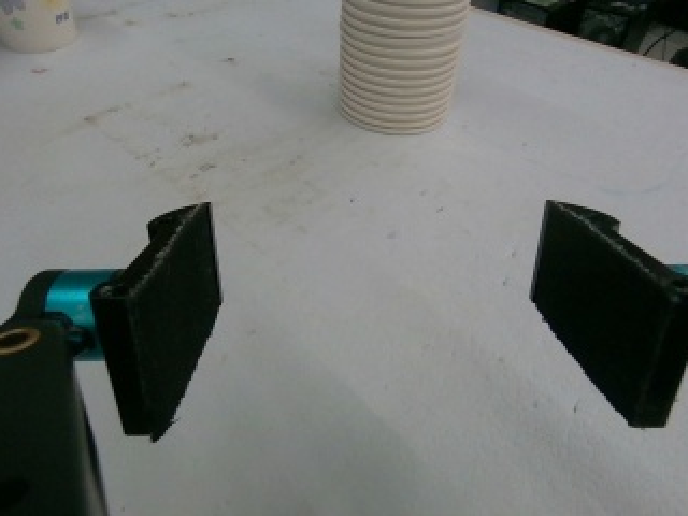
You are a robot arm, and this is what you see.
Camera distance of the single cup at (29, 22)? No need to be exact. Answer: 341 mm
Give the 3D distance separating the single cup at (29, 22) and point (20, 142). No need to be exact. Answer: 139 mm
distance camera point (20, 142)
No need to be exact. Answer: 267 mm
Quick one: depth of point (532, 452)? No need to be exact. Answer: 149 mm
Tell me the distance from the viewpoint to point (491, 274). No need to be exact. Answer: 204 mm
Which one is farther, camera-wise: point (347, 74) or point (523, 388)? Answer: point (347, 74)
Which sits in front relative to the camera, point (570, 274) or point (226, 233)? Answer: point (570, 274)
